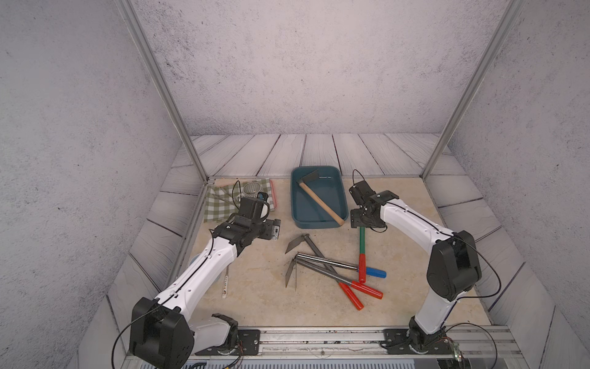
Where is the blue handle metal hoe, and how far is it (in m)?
(375, 272), 0.867 m
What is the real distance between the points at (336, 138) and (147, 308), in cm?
94.4
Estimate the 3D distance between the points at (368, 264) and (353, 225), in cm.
21.8
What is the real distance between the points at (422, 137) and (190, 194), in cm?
114.9
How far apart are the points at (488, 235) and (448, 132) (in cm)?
46.1
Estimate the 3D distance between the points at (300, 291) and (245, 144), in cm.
70.8
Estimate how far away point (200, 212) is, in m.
1.121
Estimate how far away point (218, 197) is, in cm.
113.4
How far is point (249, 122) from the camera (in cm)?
103.6
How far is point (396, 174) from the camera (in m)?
1.279
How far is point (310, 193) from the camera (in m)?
1.116
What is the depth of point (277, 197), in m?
1.151
